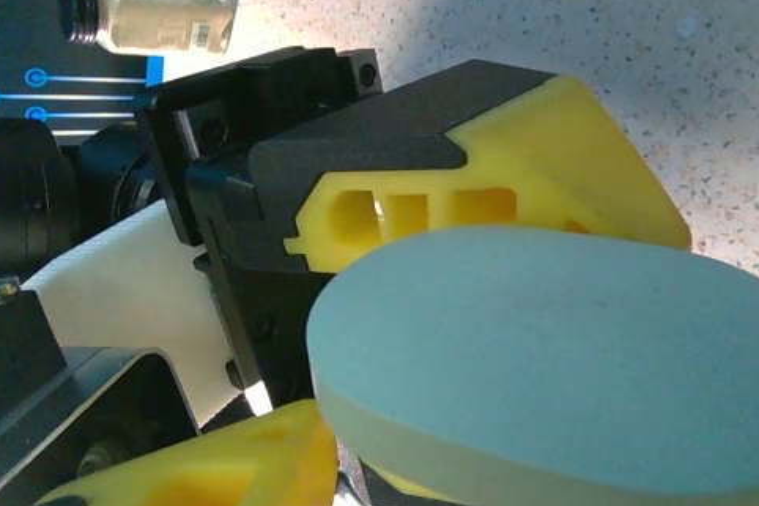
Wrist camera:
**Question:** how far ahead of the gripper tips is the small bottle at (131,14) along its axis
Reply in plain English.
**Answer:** Something like 13.9 in.

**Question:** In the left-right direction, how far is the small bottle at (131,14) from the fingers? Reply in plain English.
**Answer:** Around 8.2 in to the left.

